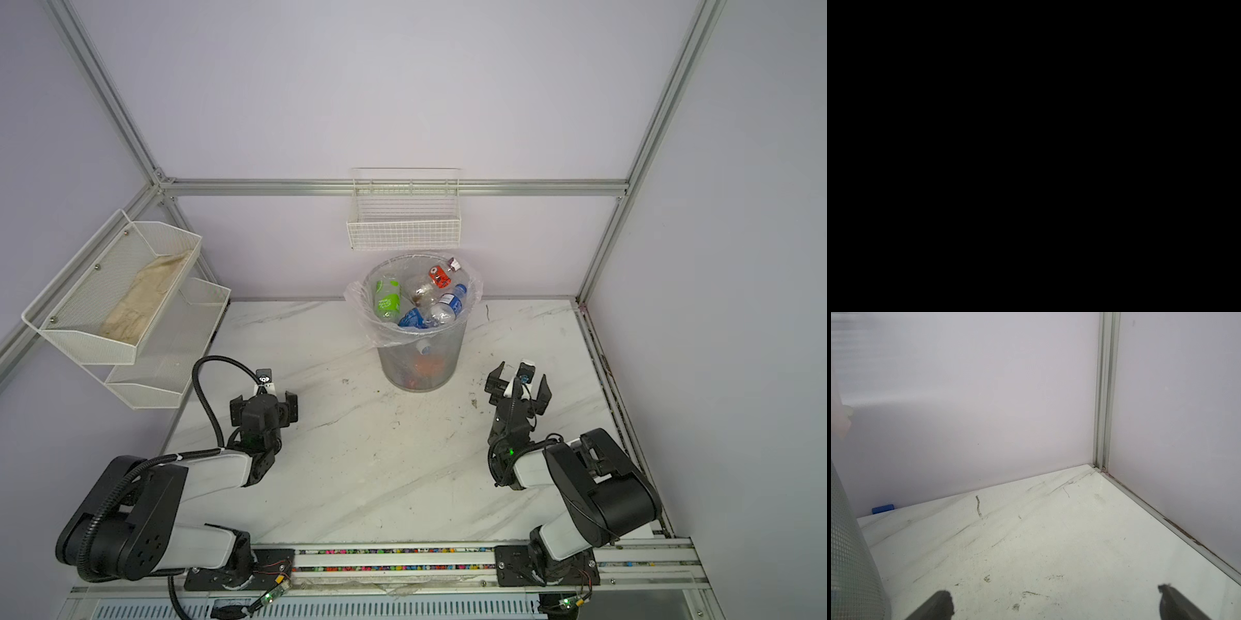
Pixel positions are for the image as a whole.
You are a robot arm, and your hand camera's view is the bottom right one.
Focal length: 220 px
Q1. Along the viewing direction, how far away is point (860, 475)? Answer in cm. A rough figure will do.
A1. 43

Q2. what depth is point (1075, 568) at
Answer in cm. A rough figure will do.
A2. 29

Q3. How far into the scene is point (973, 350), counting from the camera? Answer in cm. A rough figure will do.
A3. 42

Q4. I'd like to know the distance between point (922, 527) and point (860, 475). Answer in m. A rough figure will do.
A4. 0.16

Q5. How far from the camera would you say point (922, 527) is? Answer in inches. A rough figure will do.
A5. 15

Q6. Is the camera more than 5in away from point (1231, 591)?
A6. yes

